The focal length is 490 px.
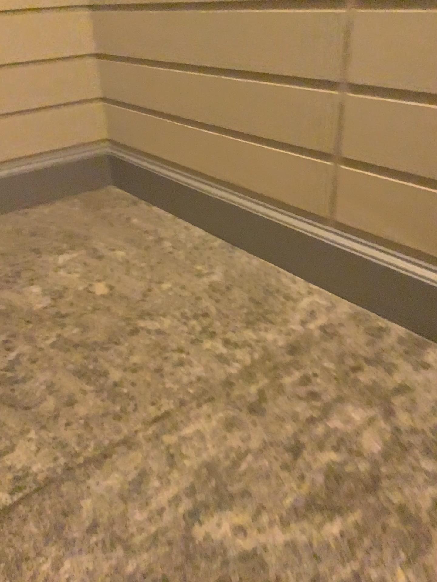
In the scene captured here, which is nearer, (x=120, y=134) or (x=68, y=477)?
(x=68, y=477)

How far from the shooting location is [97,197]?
3631 mm

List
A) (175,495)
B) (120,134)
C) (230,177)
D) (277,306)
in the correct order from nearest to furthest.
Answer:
(175,495), (277,306), (230,177), (120,134)

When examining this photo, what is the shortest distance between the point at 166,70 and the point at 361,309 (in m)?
1.80

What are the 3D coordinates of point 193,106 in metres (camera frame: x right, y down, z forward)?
(-0.14, -1.03, 2.81)

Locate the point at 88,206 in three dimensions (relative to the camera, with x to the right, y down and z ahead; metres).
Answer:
(-0.92, -0.56, 3.49)

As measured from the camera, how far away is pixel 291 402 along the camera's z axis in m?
1.76

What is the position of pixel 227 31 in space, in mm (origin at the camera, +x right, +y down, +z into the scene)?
(49, -1237, 2381)

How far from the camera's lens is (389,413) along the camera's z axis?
1.70m

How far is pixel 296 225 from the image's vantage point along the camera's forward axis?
245cm

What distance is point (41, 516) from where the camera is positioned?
4.64ft

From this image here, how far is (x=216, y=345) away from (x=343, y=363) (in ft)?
1.73

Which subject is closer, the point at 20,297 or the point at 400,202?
the point at 400,202

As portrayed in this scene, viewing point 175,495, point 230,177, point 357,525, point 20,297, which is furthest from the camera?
point 230,177

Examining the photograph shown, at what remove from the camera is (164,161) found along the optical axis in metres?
3.25

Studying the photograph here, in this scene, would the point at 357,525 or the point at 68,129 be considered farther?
the point at 68,129

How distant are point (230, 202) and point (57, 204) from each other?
1.46 m

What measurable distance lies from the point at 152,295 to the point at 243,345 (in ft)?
1.96

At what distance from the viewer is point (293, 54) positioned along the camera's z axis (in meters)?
2.12

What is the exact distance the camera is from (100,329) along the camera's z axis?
7.19 feet

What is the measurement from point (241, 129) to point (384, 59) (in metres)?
0.91

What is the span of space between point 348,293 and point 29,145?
8.25 feet

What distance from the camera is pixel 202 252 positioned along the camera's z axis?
280 centimetres
